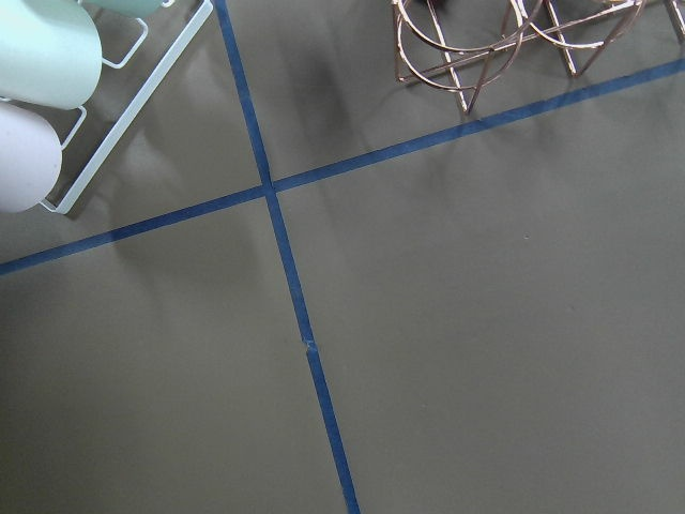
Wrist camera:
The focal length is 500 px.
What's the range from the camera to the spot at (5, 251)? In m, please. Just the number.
0.448

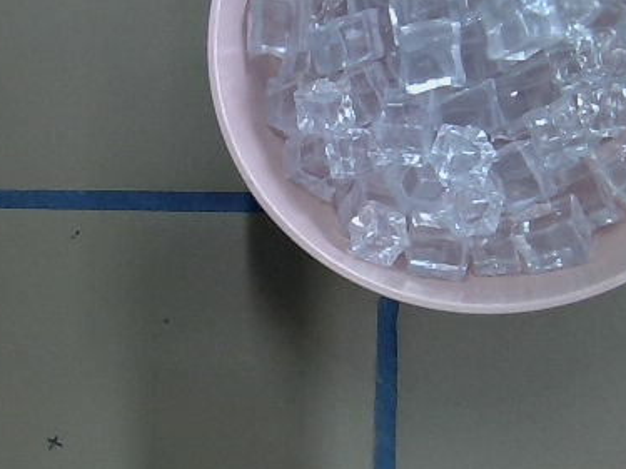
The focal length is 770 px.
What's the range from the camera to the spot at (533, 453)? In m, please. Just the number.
0.368

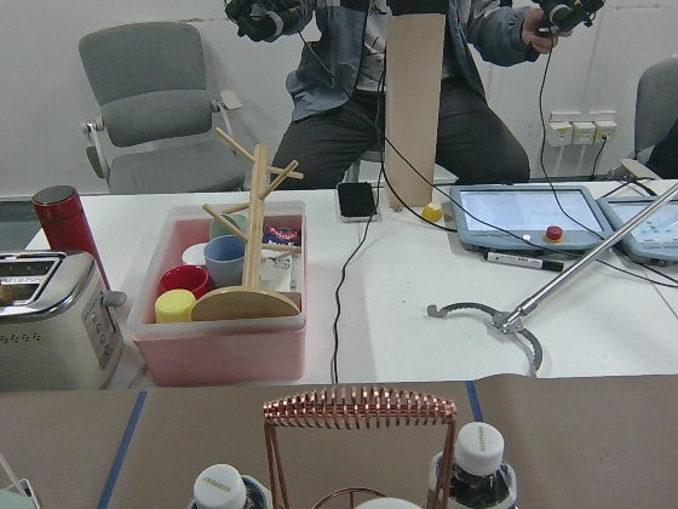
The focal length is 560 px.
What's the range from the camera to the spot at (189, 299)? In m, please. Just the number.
0.811

